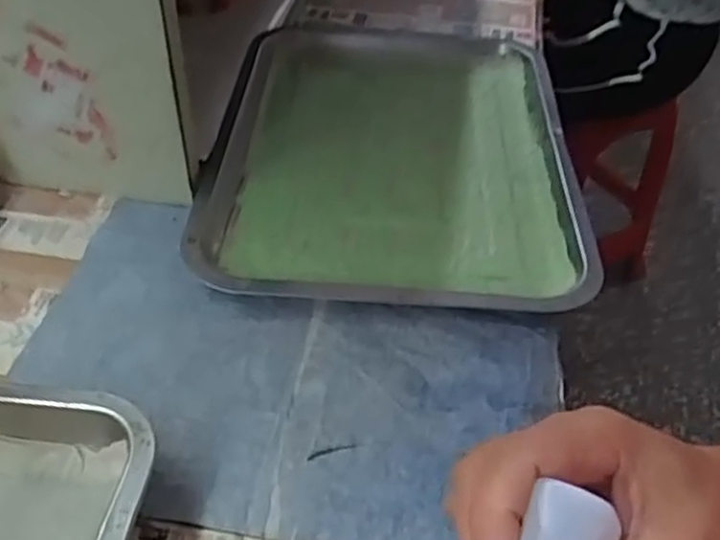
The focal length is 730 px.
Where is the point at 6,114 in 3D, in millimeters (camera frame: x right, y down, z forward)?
(-230, -101, 475)

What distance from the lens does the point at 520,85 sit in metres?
0.621

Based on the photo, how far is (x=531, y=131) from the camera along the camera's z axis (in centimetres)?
57.2

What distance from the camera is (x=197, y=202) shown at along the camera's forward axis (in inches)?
18.98

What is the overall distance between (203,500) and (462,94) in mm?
400

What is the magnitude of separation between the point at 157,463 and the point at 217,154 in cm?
23.6

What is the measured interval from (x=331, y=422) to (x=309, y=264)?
0.124 m

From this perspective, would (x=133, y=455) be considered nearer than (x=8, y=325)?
Yes

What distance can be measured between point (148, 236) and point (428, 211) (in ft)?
0.622

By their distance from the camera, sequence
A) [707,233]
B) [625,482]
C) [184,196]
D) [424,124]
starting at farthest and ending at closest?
[707,233], [424,124], [184,196], [625,482]

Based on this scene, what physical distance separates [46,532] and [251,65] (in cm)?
39.6

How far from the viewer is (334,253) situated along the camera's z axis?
483mm

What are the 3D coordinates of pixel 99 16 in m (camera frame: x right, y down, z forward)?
(-0.147, -0.143, 0.412)

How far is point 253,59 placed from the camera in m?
0.601

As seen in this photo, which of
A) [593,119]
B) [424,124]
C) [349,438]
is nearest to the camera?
[349,438]

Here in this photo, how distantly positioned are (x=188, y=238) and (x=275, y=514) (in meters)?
0.183

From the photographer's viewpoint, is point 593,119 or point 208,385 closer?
point 208,385

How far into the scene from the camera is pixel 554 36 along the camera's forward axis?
916mm

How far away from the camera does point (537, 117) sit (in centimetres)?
57.7

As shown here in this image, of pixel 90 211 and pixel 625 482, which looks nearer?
pixel 625 482

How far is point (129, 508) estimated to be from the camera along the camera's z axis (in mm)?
311

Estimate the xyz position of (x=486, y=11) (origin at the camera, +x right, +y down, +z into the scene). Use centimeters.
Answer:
(12.3, -25.0, 70.6)

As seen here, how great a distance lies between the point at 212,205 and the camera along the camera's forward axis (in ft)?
1.598
